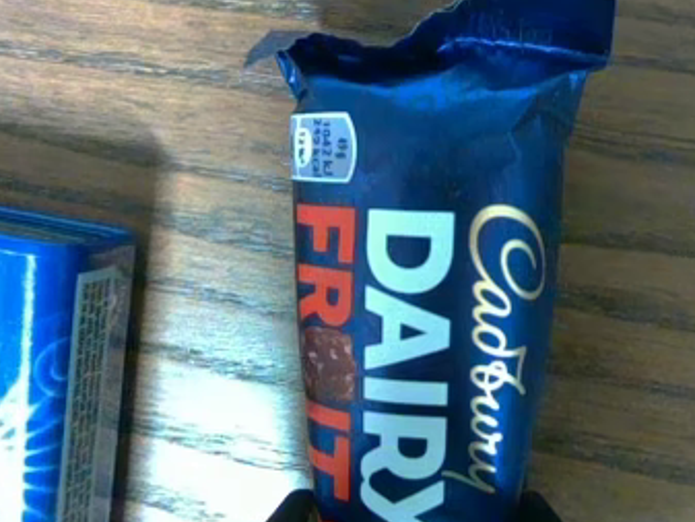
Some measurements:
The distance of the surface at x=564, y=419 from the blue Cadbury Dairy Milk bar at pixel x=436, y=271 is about 0.04 m.
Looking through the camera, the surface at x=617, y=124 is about 0.08 m away.
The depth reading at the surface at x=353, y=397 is 0.07 m.
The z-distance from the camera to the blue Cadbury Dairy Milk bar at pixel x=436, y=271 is 0.07 m.
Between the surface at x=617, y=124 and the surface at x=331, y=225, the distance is 0.04 m.
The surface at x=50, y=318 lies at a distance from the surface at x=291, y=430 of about 0.04 m.
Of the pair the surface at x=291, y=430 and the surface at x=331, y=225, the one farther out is the surface at x=291, y=430.
